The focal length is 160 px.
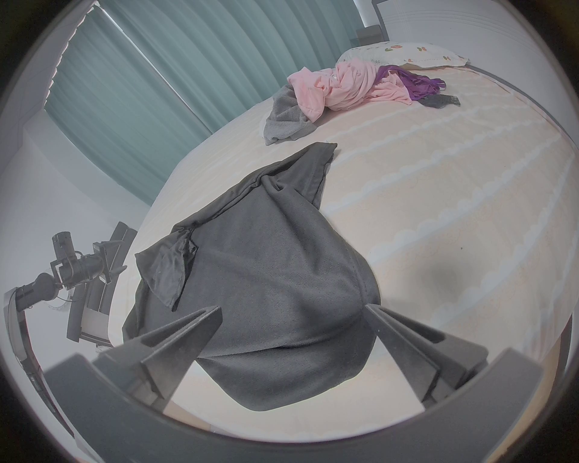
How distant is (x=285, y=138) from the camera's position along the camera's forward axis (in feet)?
1.125

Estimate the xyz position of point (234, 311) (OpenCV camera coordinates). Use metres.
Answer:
(-0.065, 0.095, 0.167)

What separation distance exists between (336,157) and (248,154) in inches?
10.31

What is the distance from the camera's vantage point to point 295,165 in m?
0.228

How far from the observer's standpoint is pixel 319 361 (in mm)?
104

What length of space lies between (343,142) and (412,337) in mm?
282

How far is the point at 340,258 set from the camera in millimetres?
140

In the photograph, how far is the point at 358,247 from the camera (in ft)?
0.490

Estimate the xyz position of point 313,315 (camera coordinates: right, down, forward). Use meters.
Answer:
(0.021, 0.074, 0.128)

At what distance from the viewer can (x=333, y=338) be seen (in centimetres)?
11.0

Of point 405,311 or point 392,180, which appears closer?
point 405,311

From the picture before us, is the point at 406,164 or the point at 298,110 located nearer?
the point at 406,164

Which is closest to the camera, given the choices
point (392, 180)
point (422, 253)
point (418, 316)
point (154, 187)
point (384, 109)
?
point (418, 316)

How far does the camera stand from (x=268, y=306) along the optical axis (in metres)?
0.153

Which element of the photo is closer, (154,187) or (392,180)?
(392,180)

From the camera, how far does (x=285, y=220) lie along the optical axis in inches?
7.99

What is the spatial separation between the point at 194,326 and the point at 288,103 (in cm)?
41.2

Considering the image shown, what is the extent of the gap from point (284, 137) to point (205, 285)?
0.331m

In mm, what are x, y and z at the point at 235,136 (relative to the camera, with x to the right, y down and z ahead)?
(-236, -416, 598)

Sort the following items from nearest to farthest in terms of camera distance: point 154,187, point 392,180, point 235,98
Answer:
point 392,180, point 235,98, point 154,187

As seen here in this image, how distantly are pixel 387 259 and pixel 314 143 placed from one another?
7.95 inches

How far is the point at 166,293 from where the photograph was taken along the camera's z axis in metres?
0.249

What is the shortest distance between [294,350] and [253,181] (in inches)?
10.36
